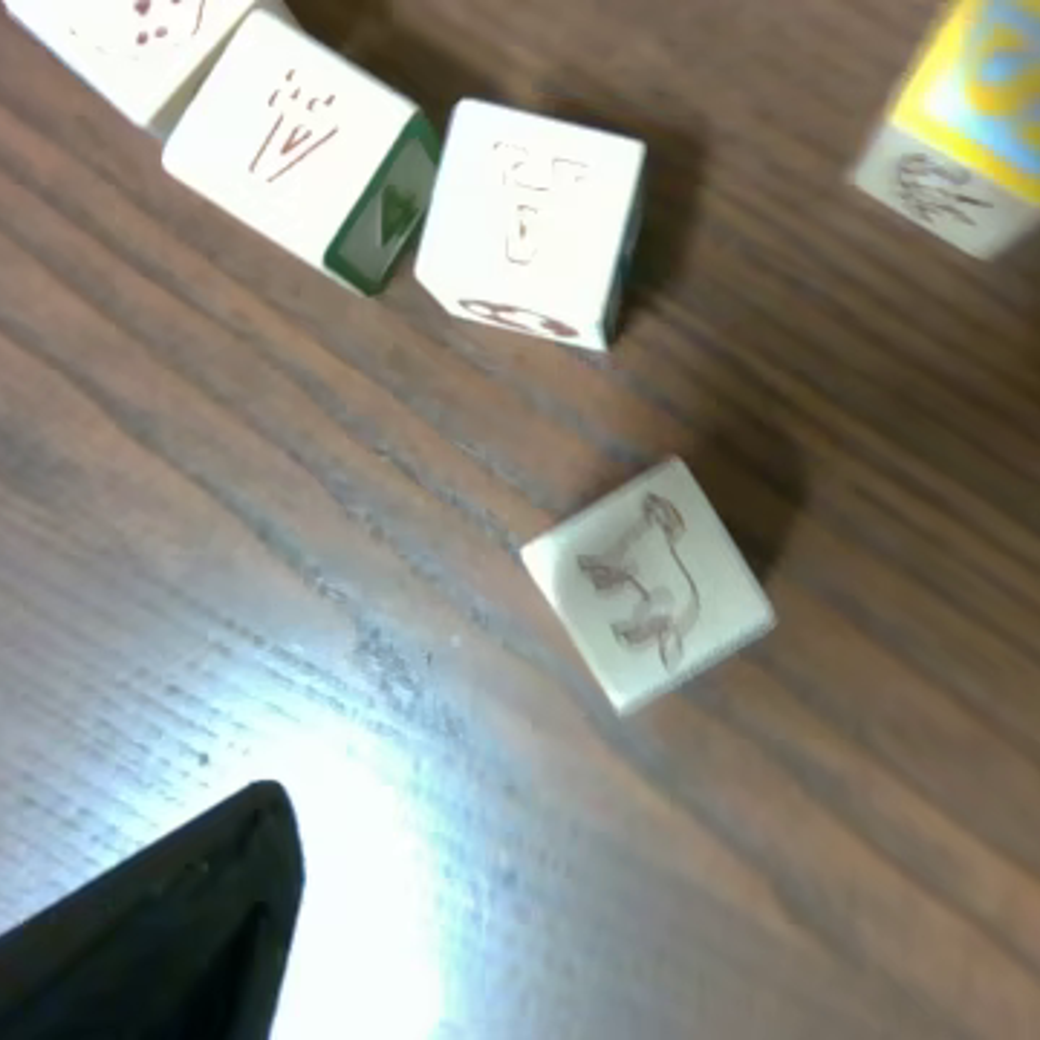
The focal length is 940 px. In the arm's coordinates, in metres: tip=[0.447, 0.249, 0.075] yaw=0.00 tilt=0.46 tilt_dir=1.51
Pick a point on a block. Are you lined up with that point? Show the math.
Block: pixel (642, 573)
Spot straight below the gripper: (650, 716)
Error right in the picture ≈ -0.001 m
Error up in the picture ≈ 0.027 m
Picture right, in the arm's axes = (cos(yaw), sin(yaw)) = (cos(0.00), sin(0.00)) = (1.000, 0.000)
Picture up, in the arm's axes = (-sin(yaw), cos(yaw)) = (0.000, 1.000)
Move = error right × picture right + error up × picture up = -0.001 × (1.000, 0.000) + 0.027 × (0.000, 1.000) = (-0.001, 0.027) m
Goal = tip + move = (0.447, 0.249) + (-0.001, 0.027) = (0.446, 0.276) m
Length of the move = √((-0.001)² + 0.027²) = 0.027 m
Lined up (within 0.02 m)? 0.027 ≥ 0.02, so no
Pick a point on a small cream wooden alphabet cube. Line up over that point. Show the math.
Small cream wooden alphabet cube: pixel (301, 145)
Spot straight below the gripper: (650, 716)
Error right in the picture ≈ -0.054 m
Error up in the picture ≈ 0.093 m
Picture right, in the arm's axes = (cos(yaw), sin(yaw)) = (cos(0.00), sin(0.00)) = (1.000, 0.000)
Picture up, in the arm's axes = (-sin(yaw), cos(yaw)) = (0.000, 1.000)
Move = error right × picture right + error up × picture up = -0.054 × (1.000, 0.000) + 0.093 × (0.000, 1.000) = (-0.054, 0.093) m
Goal = tip + move = (0.447, 0.249) + (-0.054, 0.093) = (0.393, 0.342) m
Length of the move = √((-0.054)² + 0.093²) = 0.108 m
Lined up already (within 0.02 m)? 0.108 ≥ 0.02, so no
